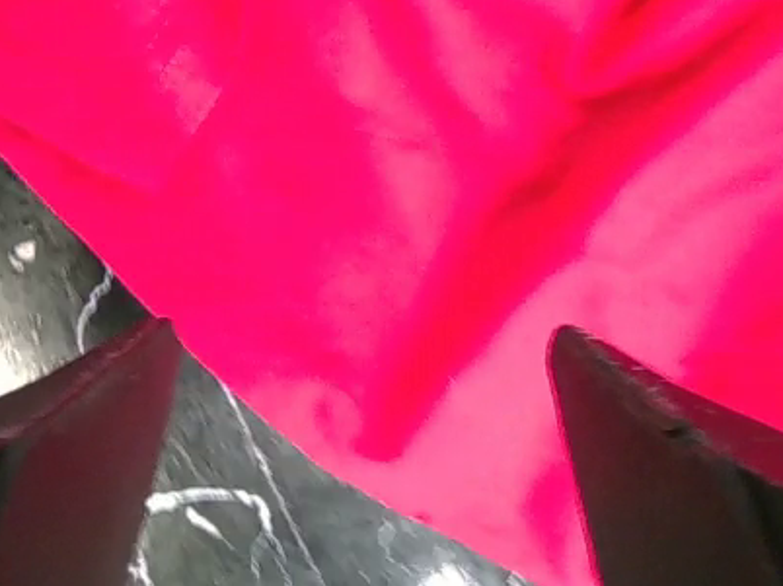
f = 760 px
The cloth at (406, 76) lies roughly 8 centimeters from the fingertips.
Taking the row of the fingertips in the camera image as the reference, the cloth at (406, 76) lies above it.
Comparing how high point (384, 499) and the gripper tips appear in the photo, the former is lower.
